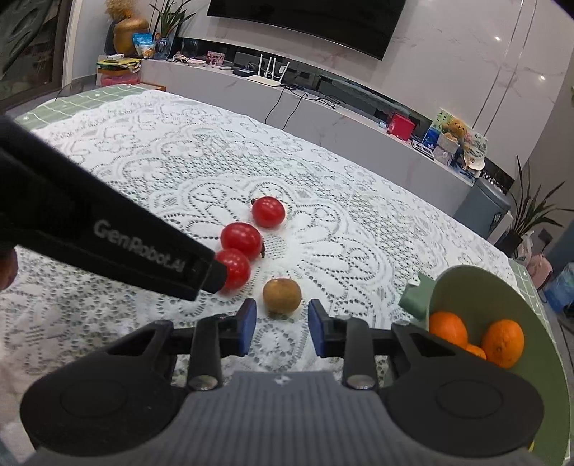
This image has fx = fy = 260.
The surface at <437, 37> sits 104 centimeters from the camera.
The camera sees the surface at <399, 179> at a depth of 143 centimeters.
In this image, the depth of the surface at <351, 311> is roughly 22 centimeters.
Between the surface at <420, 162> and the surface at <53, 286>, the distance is 159 centimeters.
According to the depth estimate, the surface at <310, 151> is 46 centimeters from the camera.
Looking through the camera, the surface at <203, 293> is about 19 centimeters away.
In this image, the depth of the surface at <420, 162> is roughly 132 centimeters.
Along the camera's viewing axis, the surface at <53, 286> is 14 centimeters out.
